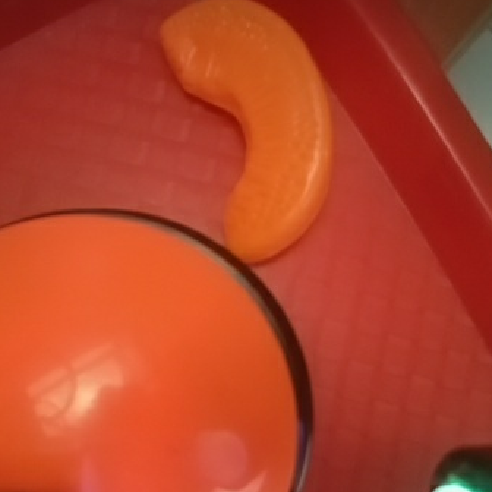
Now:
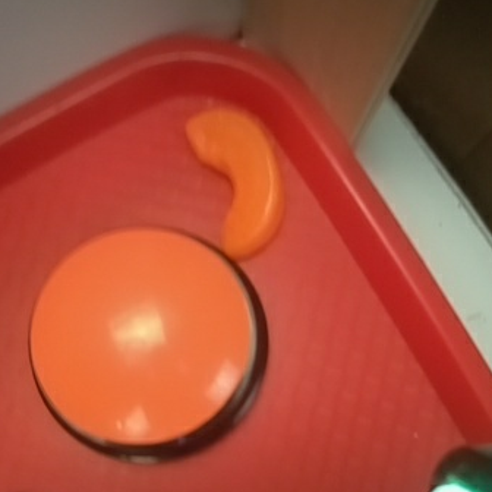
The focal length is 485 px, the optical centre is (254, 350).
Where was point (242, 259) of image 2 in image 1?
[260, 263]
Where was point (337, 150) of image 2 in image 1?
[426, 76]
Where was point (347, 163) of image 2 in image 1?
[443, 99]
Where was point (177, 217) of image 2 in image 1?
[148, 189]
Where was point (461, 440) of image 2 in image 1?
out of view
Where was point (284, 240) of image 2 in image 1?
[329, 230]
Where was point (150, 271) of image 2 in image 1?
[96, 307]
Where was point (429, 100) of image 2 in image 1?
out of view
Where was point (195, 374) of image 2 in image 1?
out of view
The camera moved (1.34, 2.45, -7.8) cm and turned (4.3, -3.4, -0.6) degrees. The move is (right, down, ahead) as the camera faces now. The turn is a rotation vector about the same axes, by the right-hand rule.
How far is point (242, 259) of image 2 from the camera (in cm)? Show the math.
Match in image 1: (260, 263)
Lens distortion: small
With the camera's turn undone = (260, 263) rotated by (-4.3, 3.4, 0.6) degrees = (289, 300)
Parallax in x = 289 - 242 = 47 px
Pixels from centre = 289 - 254 = 35 px
Depth = (focal length * move right - pixels from centre * move ahead) / parallax = (485 * 1.34 - 35 * (-7.8)) / 47 = (649.9 - (-273)) / 47 = 922.9 / 47 = 19.6 cm
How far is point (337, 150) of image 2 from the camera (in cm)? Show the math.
Match in image 1: (426, 76)
Lens distortion: too large to triangulate
Depth by eye ≈ 18.5 cm
